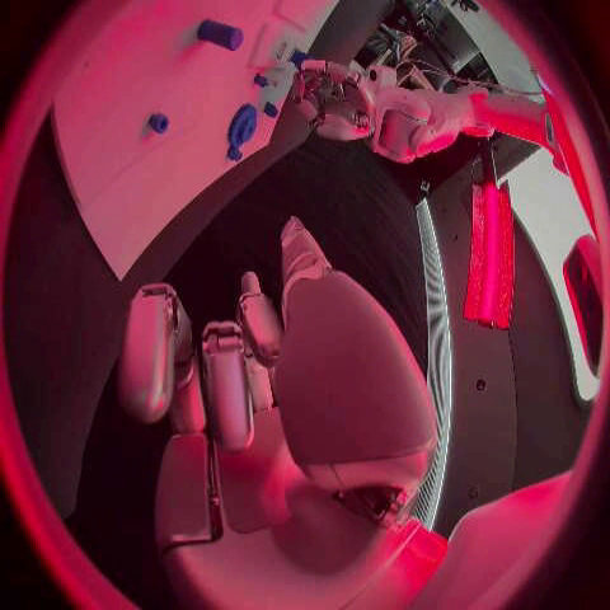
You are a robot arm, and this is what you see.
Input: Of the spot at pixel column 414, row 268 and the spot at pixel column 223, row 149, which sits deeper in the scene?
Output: the spot at pixel column 414, row 268
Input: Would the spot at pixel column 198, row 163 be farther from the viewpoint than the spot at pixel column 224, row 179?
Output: no
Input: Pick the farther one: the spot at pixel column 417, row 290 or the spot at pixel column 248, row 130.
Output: the spot at pixel column 417, row 290
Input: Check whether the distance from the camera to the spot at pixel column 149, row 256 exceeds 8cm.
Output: yes
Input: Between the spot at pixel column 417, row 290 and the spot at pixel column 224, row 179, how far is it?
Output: approx. 170.7cm
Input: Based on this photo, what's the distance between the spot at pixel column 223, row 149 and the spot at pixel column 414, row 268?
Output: approx. 185.2cm
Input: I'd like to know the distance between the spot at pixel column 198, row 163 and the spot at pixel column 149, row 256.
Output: approx. 12.8cm
